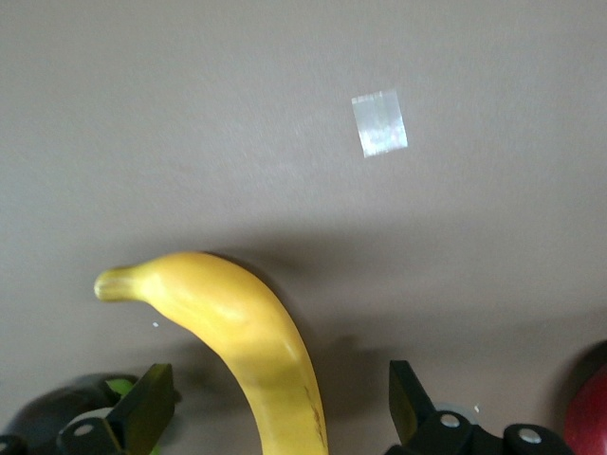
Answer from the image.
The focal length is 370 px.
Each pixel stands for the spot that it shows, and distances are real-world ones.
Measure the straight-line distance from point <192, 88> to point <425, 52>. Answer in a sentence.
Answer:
A straight line from point <192, 88> to point <425, 52> would be 121 mm long.
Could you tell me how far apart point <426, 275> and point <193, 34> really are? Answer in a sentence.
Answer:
The segment joining point <426, 275> and point <193, 34> has a length of 174 mm.
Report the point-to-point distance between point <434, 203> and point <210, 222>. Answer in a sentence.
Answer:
The direct distance between point <434, 203> and point <210, 222> works out to 119 mm.
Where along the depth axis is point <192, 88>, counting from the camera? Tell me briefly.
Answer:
The depth at point <192, 88> is 187 mm.
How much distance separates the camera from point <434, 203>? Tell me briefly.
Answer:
Along the camera's viewing axis, point <434, 203> is 194 mm out.
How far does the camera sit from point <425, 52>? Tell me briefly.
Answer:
The depth of point <425, 52> is 187 mm.
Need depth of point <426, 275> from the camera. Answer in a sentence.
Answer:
The estimated depth of point <426, 275> from the camera is 198 mm.
